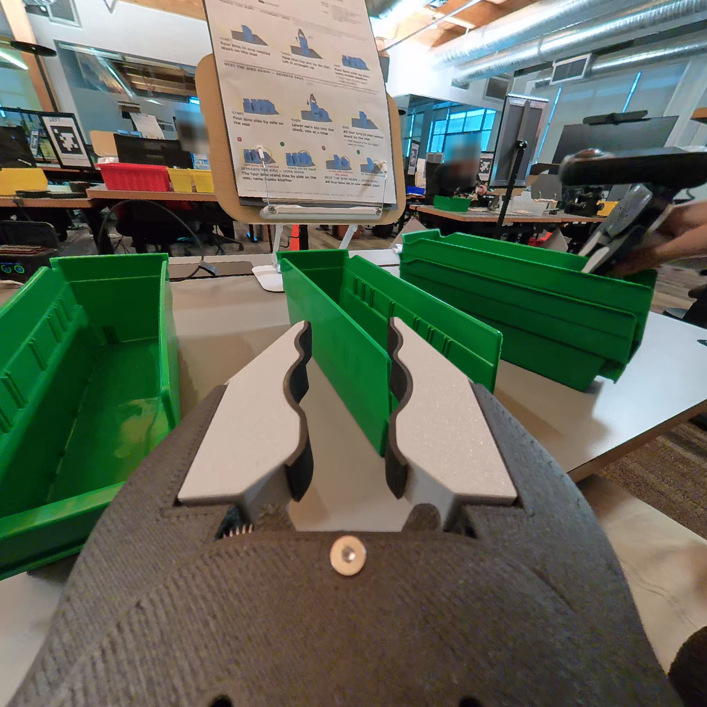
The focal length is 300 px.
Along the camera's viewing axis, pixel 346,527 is 195 mm out.
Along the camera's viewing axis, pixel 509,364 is 386 mm out.
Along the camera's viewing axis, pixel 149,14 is 4870 mm out.
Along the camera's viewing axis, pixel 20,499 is 171 mm out.
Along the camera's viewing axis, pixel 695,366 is 411 mm out.
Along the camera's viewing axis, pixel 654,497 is 1056 mm out.
